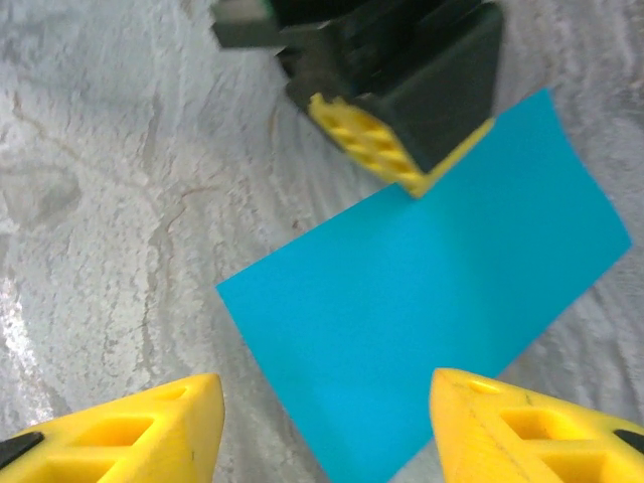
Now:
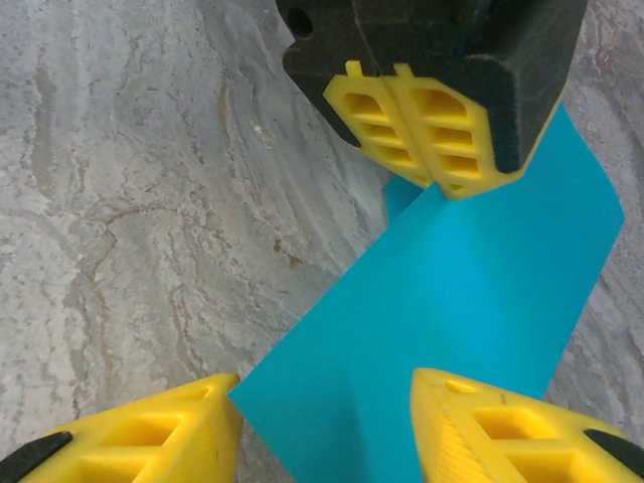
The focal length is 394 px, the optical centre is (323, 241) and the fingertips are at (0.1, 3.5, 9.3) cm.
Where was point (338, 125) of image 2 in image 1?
[327, 137]
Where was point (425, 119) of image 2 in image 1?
[365, 134]
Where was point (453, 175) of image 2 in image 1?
[400, 175]
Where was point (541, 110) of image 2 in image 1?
[450, 130]
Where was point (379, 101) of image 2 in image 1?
[340, 120]
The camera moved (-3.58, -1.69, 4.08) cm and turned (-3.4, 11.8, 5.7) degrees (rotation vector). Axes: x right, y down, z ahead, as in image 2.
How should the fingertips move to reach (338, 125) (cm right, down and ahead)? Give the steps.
In image 1: (327, 137)
Lens distortion: small
Corrected for the turn = (327, 137) rotated by (3.4, -11.8, -5.7) degrees = (232, 113)
Disparity in x = 232 - 338 = -106 px
Pixels from centre = 232 - 323 = -91 px
Depth = (focal length * move right - pixels from centre * move ahead) / disparity = (394 * (-3.58) - (-91) * 4.08) / (-106) = (-1410.52 - (-371.28)) / (-106) = -1039.24 / (-106) = 9.8 cm
Right of the camera = (x - centre x) * depth / focal length = (338 - 323) * 9.8 / 394 = 0.4 cm
Down from the camera = (y - centre y) * depth / focal length = (125 - 241) * 9.8 / 394 = -2.9 cm
From the fingertips = (right, down, depth) - fingertips = (0.4, -2.9, 9.8) - (0.1, 3.5, 9.3) = (0.3, -6.4, 0.5) cm
Between the fingers? no
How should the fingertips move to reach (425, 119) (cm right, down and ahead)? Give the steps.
In image 1: (365, 134)
Lens distortion: small
Corrected for the turn = (365, 134) rotated by (3.4, -11.8, -5.7) degrees = (271, 109)
Disparity in x = 271 - 425 = -154 px
Pixels from centre = 271 - 323 = -52 px
Depth = (focal length * move right - pixels from centre * move ahead) / disparity = (394 * (-3.58) - (-52) * 4.08) / (-154) = (-1410.52 - (-212.16)) / (-154) = -1198.36 / (-154) = 7.8 cm
Right of the camera = (x - centre x) * depth / focal length = (425 - 323) * 7.8 / 394 = 2.0 cm
Down from the camera = (y - centre y) * depth / focal length = (119 - 241) * 7.8 / 394 = -2.4 cm
From the fingertips = (right, down, depth) - fingertips = (2.0, -2.4, 7.8) - (0.1, 3.5, 9.3) = (1.9, -5.9, -1.5) cm
Between the fingers? no
